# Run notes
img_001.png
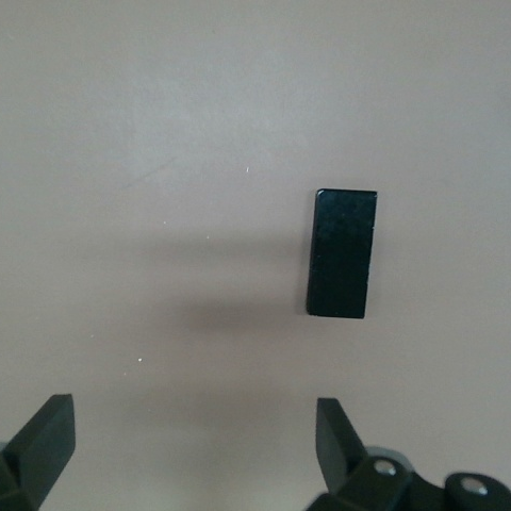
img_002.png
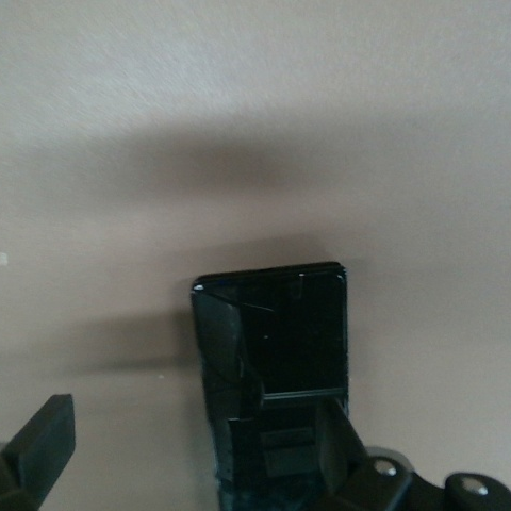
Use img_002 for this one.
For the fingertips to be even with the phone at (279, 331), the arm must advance 3.3 cm.
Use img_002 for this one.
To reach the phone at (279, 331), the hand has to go right.
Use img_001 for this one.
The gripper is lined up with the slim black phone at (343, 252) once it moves 15.6 cm right and 2.6 cm up.
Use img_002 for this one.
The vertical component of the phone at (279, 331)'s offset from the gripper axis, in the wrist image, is 2.1 cm up.
